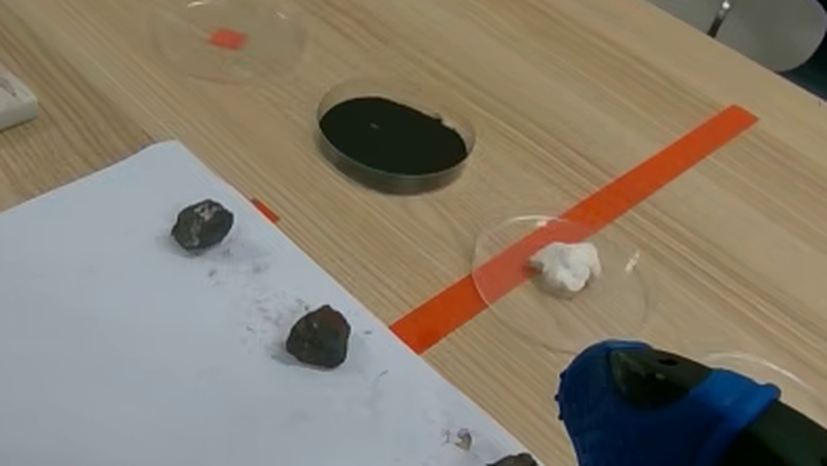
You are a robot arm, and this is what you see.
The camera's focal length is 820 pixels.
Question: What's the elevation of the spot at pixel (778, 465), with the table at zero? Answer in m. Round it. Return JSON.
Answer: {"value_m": 0.22}

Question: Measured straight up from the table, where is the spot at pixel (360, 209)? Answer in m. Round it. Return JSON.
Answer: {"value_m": 0.00}

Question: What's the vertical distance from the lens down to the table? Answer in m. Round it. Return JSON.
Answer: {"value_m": 0.28}

